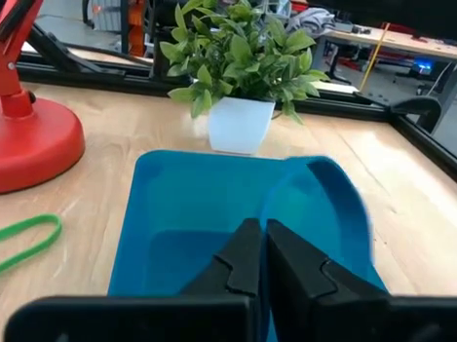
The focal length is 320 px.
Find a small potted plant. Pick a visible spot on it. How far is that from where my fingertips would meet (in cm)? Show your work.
Where the fingertips would meet: at (259, 231), depth ≈ 10.9 cm
Small potted plant: at (245, 61), depth ≈ 28.1 cm
Forward = object depth - fingertip depth = 28.1 - 10.9 = 17.2 cm
Right of the fingertips ≈ 0.4 cm
Down from the fingertips ≈ -12.2 cm
Total distance = √(forward² + right² + down²) = √(17.2² + 0.4² + (-12.2)²) = 21.1 cm
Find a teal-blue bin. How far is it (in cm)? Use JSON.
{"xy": [198, 191], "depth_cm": 23.4}
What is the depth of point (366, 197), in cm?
33.3
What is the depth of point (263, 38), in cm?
27.9
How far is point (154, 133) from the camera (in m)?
0.375
